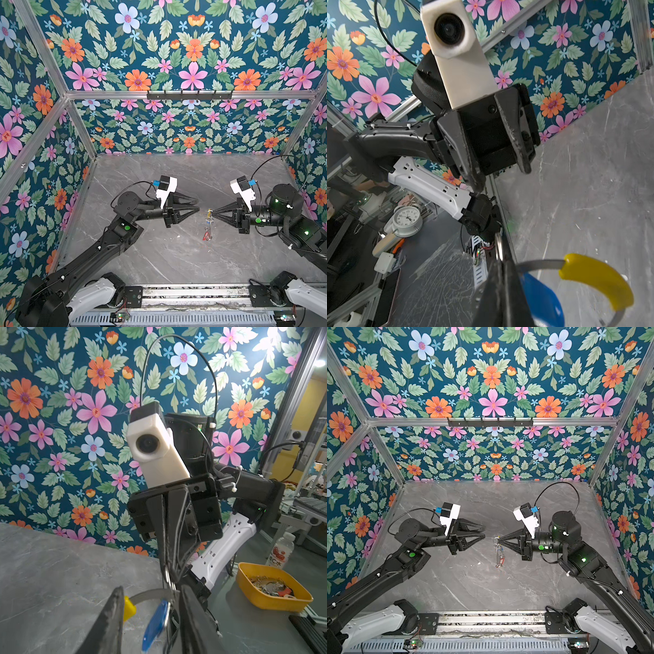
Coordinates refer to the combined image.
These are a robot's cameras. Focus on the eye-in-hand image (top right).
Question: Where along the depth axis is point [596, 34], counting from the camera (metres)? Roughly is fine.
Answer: 0.66 m

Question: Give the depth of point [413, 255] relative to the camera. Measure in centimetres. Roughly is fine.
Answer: 74 cm

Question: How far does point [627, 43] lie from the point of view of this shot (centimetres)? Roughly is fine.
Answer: 68 cm

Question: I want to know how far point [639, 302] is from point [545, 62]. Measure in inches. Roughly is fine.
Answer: 27 in

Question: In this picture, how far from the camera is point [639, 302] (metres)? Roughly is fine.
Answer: 0.31 m

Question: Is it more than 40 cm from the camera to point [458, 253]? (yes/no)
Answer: yes

